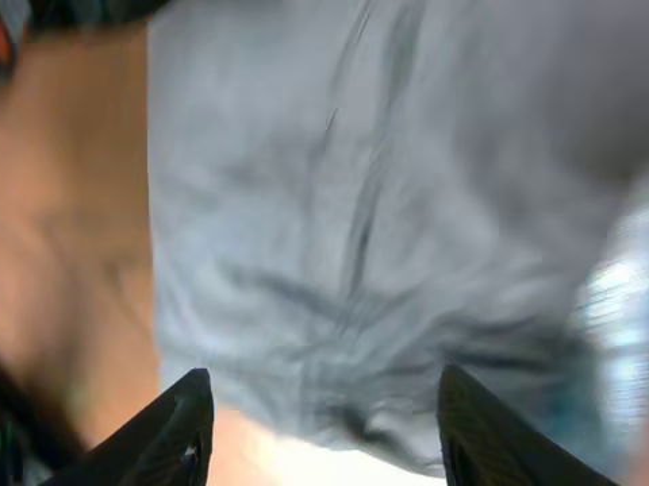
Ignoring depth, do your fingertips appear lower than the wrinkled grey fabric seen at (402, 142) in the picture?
Yes.
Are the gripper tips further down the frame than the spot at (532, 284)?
Yes.
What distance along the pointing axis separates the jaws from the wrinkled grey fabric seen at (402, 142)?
Roughly 17 centimeters ahead of the tips.
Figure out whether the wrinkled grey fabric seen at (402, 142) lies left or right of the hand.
Right!
